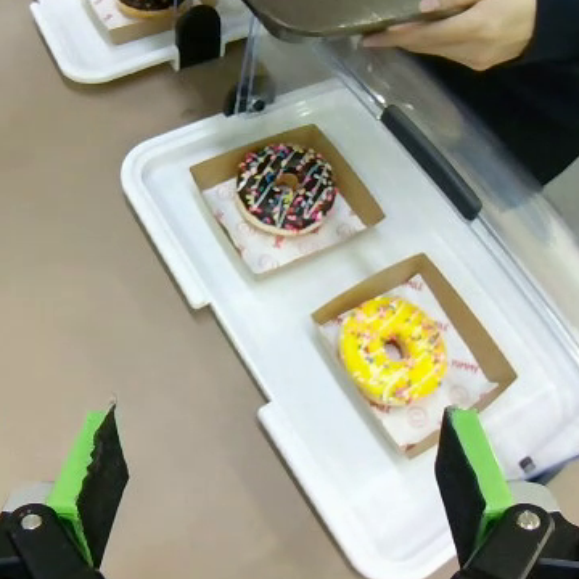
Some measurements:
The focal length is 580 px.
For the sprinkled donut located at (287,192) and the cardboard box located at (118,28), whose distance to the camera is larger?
The cardboard box

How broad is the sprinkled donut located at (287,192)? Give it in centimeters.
Around 9.0 cm

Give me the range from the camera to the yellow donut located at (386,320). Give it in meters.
Around 0.467 m

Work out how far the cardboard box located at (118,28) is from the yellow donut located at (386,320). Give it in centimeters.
Around 44.8 cm

